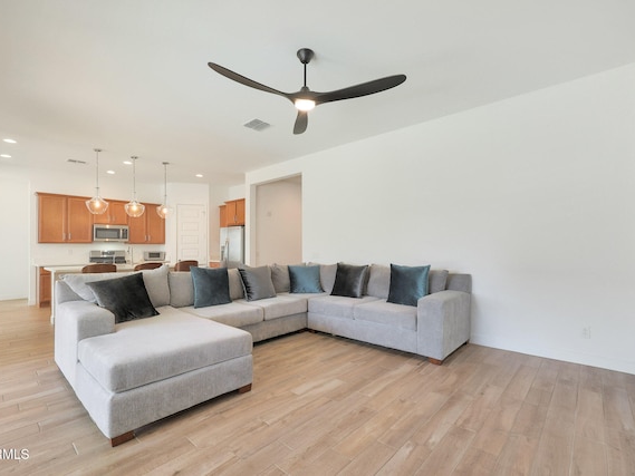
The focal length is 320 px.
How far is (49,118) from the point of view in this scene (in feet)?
12.4

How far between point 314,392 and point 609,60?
3788 mm

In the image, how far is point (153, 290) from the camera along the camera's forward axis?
331 cm

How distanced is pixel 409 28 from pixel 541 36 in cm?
104

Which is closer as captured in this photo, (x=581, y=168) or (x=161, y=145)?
(x=581, y=168)

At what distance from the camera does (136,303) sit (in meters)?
2.88

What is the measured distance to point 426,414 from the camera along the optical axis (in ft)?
7.29

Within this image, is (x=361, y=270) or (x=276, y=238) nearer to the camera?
(x=361, y=270)

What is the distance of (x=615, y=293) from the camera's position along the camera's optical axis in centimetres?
301

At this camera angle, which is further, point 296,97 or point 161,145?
point 161,145

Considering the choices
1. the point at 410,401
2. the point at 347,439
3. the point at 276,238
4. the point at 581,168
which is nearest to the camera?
the point at 347,439

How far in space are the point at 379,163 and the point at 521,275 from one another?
2286 millimetres

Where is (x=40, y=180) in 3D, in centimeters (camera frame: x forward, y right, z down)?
(627, -562, -118)

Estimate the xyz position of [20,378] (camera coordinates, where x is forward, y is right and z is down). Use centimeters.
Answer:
(264, -254, 120)

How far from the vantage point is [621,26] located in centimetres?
242

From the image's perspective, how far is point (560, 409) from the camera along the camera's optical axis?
232 centimetres

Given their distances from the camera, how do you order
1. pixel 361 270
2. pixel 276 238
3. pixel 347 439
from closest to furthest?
pixel 347 439
pixel 361 270
pixel 276 238

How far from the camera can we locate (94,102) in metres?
3.34

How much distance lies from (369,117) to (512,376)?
313cm

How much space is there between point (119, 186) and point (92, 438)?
6.84 m

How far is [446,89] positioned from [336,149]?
7.11 feet

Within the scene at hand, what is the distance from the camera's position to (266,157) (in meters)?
5.71

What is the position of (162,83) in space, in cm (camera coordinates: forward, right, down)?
(301, -149, -148)
